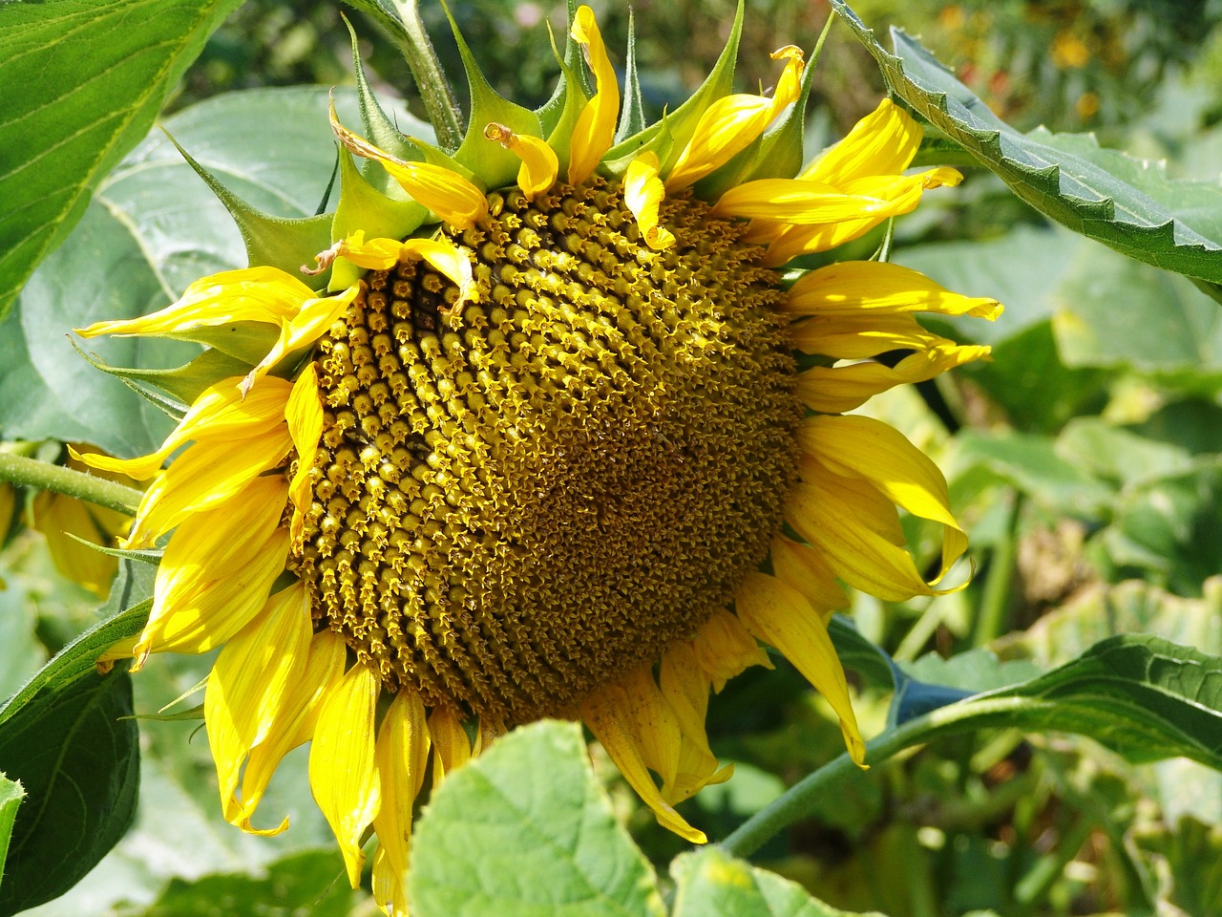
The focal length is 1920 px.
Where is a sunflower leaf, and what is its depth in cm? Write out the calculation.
Position in the image: (154, 260)
Edge pixels: (11, 436), (312, 87)
Size in the image = √((312 − 11)² + (436 − 87)²) = 461 px
True size ≈ 15.9 cm
Depth = focal length × true size / size in the image = 1920 × 15.9 / 461 = 66.2 cm
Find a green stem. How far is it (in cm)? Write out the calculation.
Position in the image: (848, 771)
Edge pixels: (721, 843), (1029, 699)
Size in the image = √((1029 − 721)² + (843 − 699)²) = 340 px
True size ≈ 11.1 cm
Depth = focal length × true size / size in the image = 1920 × 11.1 / 340 = 62.7 cm
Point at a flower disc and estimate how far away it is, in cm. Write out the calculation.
Position in the image: (550, 450)
Edge pixels: (378, 671), (733, 226)
Size in the image = √((733 − 378)² + (671 − 226)²) = 569 px
True size ≈ 16.0 cm
Depth = focal length × true size / size in the image = 1920 × 16.0 / 569 = 54.0 cm
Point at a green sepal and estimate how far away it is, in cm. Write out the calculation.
Position in the image: (176, 378)
Edge pixels: (86, 361), (249, 371)
Size in the image = √((249 − 86)² + (371 − 361)²) = 163 px
True size ≈ 4.5 cm
Depth = focal length × true size / size in the image = 1920 × 4.5 / 163 = 53.0 cm
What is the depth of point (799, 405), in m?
0.577
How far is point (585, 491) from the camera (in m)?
0.540
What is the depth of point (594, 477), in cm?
54.0
